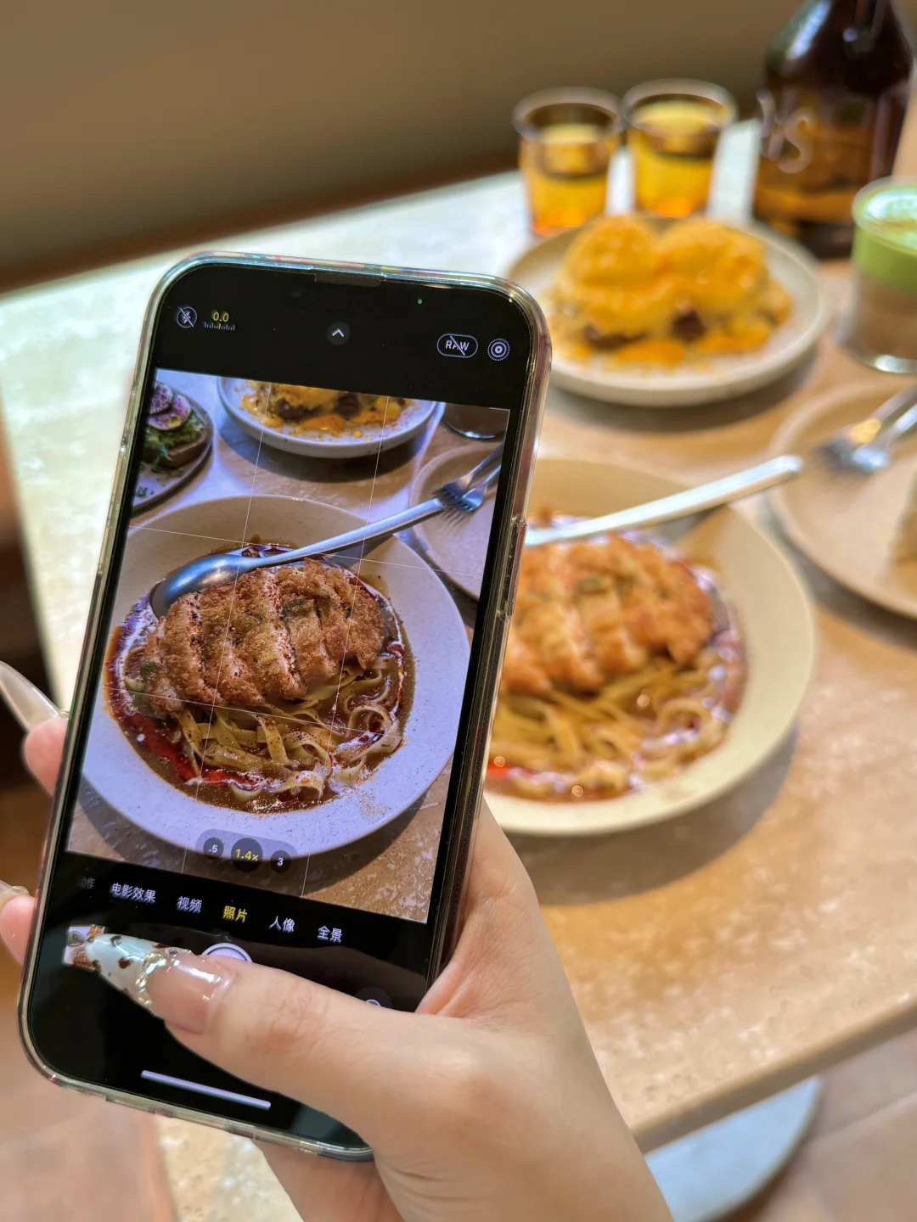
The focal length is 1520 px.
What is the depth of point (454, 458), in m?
0.275
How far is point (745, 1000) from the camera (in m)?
0.309
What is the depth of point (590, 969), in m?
0.315
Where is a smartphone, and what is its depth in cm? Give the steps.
Pixel: (289, 664)
Edge pixels: (172, 1110), (380, 272)
Span in the image = √((380 - 172)² + (1110 - 272)²) = 863 px
Actual span ≈ 15.6 cm
Depth = focal length × actual span / span in the image = 1520 × 15.6 / 863 = 27.5 cm
